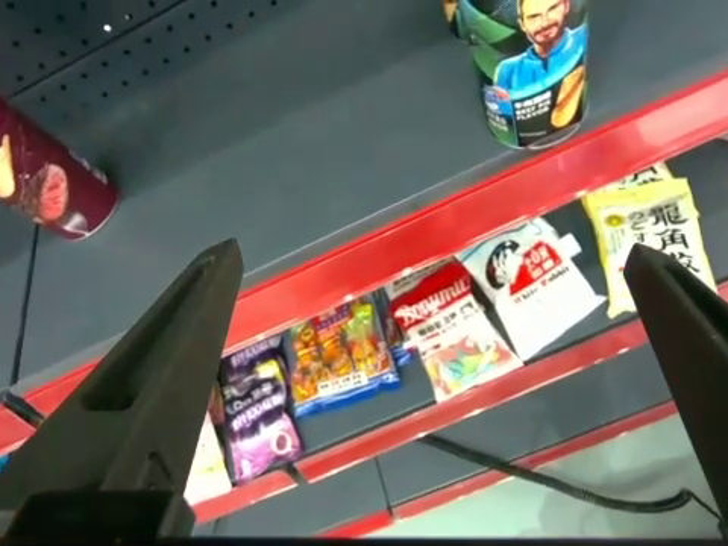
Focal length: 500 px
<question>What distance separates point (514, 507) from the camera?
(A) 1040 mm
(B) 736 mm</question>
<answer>A</answer>
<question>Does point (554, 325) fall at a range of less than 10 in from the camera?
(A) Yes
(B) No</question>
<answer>B</answer>
